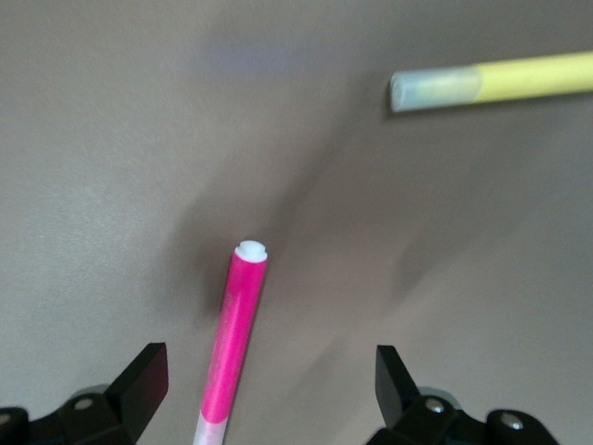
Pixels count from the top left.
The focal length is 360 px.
### Which of the two, pixel (205, 127) or pixel (123, 364), is further from the camera?
Looks like pixel (123, 364).

### Which one is closer to the lens, pixel (328, 30) or pixel (114, 363), in this image?
Pixel (328, 30) is nearer the lens.

### Depth estimate for the yellow pen @ (490, 82), please.
161 mm, roughly.

### Range to pixel (523, 40)?
Roughly 165 mm from the viewpoint.

### More than 300 mm between the camera and pixel (379, 49)?
no

